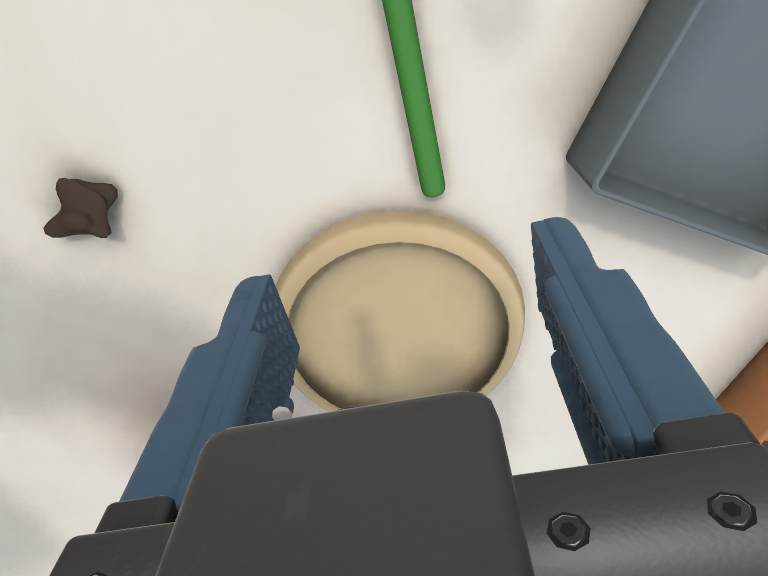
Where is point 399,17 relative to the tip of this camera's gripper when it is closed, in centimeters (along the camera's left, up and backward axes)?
(0.0, 12.1, -8.7)

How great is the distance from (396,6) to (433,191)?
0.292 ft

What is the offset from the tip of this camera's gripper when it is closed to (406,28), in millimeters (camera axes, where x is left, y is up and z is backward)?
(-4, 117, -89)

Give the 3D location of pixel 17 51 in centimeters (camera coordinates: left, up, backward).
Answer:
(17.5, 11.3, -26.2)

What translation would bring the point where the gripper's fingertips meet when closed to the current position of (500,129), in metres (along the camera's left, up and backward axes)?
(-0.054, 0.082, -0.125)

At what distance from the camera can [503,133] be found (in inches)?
11.21

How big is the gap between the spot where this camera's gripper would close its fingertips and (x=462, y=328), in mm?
193

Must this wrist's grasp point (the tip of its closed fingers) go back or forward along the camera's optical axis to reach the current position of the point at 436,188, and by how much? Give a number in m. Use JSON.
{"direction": "forward", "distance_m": 0.129}

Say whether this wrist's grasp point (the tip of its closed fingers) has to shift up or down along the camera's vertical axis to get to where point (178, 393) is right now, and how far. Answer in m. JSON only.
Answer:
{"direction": "down", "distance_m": 0.022}

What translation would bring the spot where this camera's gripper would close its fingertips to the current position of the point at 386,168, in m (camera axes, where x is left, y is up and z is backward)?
(0.005, 0.064, -0.136)

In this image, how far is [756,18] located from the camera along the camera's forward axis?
254 millimetres

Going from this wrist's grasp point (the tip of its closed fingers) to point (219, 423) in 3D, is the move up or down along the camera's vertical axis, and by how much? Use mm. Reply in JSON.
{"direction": "down", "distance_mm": 26}

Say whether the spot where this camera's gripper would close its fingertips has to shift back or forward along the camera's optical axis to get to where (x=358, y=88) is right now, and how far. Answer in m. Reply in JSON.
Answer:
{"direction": "forward", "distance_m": 0.114}

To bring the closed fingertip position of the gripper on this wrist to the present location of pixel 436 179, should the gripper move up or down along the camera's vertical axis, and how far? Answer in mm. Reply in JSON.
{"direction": "up", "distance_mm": 57}

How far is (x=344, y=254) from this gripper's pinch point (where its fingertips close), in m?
0.162

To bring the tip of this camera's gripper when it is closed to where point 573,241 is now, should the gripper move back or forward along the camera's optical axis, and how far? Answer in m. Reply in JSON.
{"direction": "back", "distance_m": 0.026}

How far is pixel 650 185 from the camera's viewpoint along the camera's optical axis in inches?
11.63

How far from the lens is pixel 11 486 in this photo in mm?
426
